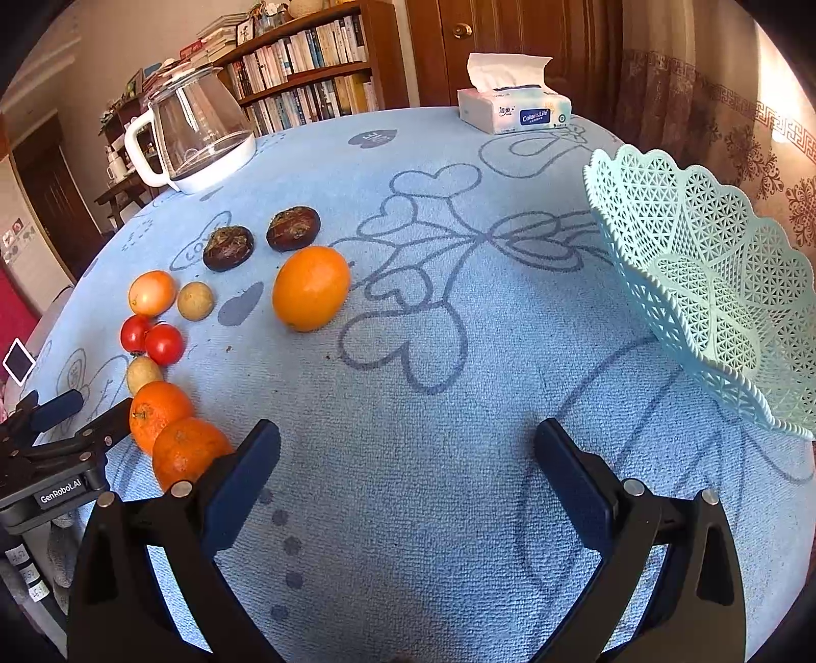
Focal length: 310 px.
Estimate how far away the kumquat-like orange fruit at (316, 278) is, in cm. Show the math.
Physical size ≈ 4.4 cm
Edges: (285, 324), (336, 251)
Size in the image = √((336 − 285)² + (324 − 251)²) = 89 px
Depth = focal length × physical size / size in the image = 310 × 4.4 / 89 = 15.3 cm
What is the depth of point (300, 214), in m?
0.201
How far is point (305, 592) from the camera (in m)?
0.081
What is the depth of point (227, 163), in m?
0.350
